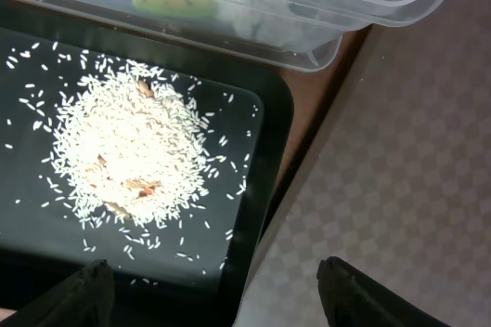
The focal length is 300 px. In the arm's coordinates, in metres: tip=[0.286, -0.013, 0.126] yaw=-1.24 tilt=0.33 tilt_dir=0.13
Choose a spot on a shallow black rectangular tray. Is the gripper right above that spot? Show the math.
Shallow black rectangular tray: at (0, 279)
Where the gripper would land: (201, 189)
Offset right in the picture ≈ -0.148 m
Offset up in the picture ≈ -0.065 m
Picture right, in the arm's axes = (cos(yaw), sin(yaw)) = (cos(-1.24), sin(-1.24)) = (0.325, -0.946)
Picture up, in the arm's axes = (-sin(yaw), cos(yaw)) = (0.946, 0.325)
Move = offset right × picture right + offset up × picture up = -0.148 × (0.325, -0.946) + (-0.065) × (0.946, 0.325) = (-0.110, 0.119) m
Target = tip + move = (0.286, -0.013) + (-0.110, 0.119) = (0.176, 0.106) m
Distance to move = √((-0.110)² + 0.119²) = 0.162 m
Lined up (within 0.02 m)? 0.162 ≥ 0.02, so no
